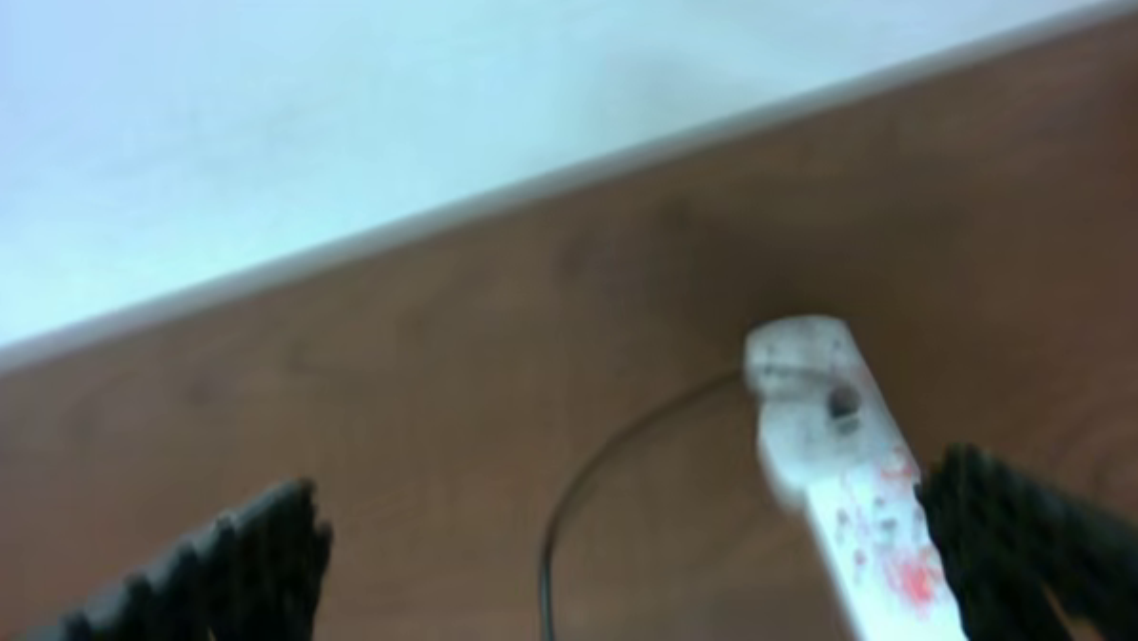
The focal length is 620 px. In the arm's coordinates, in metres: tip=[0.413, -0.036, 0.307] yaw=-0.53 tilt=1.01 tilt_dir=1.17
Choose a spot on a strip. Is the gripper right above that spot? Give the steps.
Strip: pixel (833, 454)
Where the gripper would land: below the image
Error right in the image ≈ 0.078 m
Error up in the image ≈ 0.086 m
Image right, in the arm's axes = (cos(yaw), sin(yaw)) = (cos(-0.53), sin(-0.53)) = (0.863, -0.506)
Image up, in the arm's axes = (-sin(yaw), cos(yaw)) = (0.506, 0.863)
Move = error right × image right + error up × image up = 0.078 × (0.863, -0.506) + 0.086 × (0.506, 0.863) = (0.111, 0.035) m
New position = tip + move = (0.413, -0.036) + (0.111, 0.035) = (0.524, -0.001) m
Distance to move = √(0.111² + 0.035²) = 0.116 m
Lined up (within 0.02 m)? 0.116 ≥ 0.02, so no
